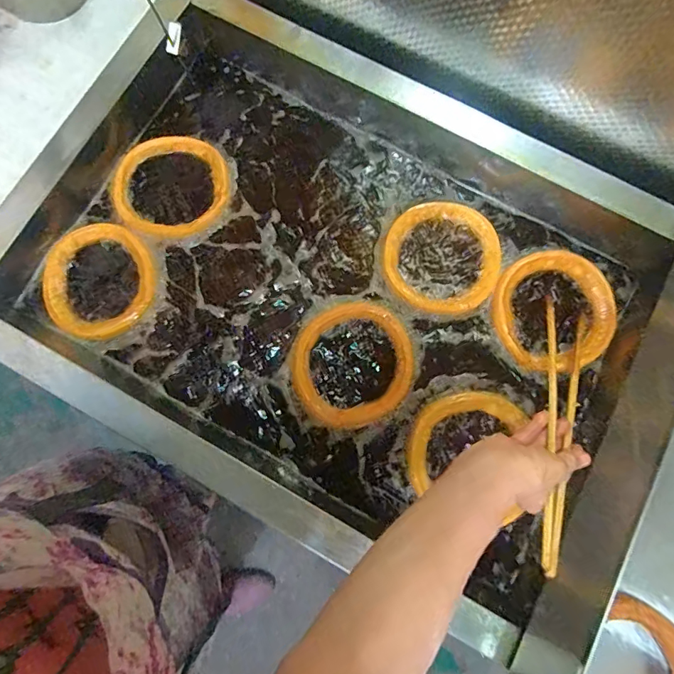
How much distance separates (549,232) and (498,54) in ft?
0.83

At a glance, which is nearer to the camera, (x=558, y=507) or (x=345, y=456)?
(x=558, y=507)

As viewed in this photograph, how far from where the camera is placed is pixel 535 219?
668mm

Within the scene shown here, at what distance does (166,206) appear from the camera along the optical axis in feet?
2.10

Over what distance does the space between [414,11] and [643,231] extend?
41.4 centimetres

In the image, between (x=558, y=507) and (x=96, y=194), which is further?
(x=96, y=194)

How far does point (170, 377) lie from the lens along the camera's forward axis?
1.970ft

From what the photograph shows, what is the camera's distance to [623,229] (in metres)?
0.63

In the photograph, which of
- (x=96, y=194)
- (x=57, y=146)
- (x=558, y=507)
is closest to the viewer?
(x=558, y=507)

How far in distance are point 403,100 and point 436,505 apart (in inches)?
20.27

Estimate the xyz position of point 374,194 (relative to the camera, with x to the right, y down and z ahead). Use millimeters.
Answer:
(54, -208, 656)

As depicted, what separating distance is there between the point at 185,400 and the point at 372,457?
256 mm

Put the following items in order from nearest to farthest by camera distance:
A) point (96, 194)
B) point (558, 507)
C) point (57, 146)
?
point (558, 507), point (57, 146), point (96, 194)

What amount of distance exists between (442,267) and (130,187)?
46.5 centimetres

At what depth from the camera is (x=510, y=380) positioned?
617 mm

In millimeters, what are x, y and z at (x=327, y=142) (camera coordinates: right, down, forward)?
(-15, -294, 673)

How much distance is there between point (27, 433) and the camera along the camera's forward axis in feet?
4.30

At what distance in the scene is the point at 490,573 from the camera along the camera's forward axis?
584 millimetres

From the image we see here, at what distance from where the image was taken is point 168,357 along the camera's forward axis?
0.61 meters

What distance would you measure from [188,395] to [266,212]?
0.28 metres

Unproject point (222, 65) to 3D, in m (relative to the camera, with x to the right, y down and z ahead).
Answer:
(-0.171, -0.409, 0.660)

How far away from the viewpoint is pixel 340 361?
612mm
